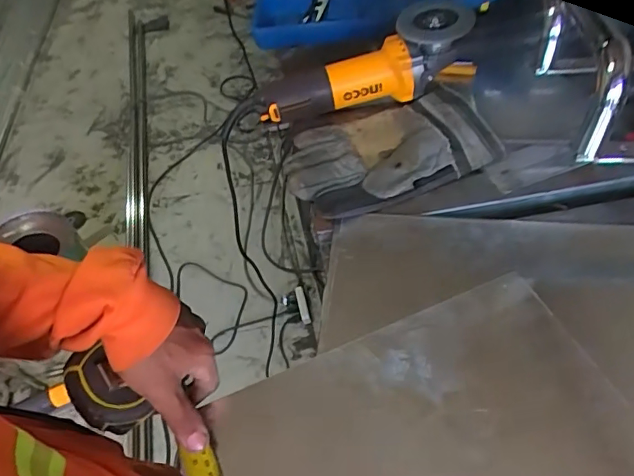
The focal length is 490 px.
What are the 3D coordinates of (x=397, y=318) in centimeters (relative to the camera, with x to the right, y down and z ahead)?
(7.7, 7.8, 46.8)

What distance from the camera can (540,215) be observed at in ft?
1.766

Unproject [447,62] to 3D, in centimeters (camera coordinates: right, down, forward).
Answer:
(17.2, -23.1, 64.5)

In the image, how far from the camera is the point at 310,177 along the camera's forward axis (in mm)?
573

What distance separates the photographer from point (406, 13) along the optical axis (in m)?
0.620

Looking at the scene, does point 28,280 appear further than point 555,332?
No

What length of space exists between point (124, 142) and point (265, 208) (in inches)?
27.64

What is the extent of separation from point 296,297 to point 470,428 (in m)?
1.108

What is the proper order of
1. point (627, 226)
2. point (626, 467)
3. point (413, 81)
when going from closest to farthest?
point (626, 467)
point (627, 226)
point (413, 81)

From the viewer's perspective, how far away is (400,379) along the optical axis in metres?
0.427

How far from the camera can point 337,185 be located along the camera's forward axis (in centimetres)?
56.8

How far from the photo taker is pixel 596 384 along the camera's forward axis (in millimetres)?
406

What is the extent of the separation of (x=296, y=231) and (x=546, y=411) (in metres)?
1.314

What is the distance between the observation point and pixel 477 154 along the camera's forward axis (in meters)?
0.586

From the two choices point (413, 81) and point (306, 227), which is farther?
point (306, 227)

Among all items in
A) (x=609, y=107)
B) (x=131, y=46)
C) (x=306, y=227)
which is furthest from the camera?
(x=131, y=46)

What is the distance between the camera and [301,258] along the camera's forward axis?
1.596m

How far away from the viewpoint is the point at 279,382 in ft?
1.395

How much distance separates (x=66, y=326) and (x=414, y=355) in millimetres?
284

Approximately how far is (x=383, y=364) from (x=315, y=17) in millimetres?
644

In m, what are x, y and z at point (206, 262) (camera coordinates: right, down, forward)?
(-0.367, 0.083, 1.631)

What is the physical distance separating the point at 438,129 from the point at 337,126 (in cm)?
12.7

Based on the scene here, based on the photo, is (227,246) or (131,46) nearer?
(227,246)
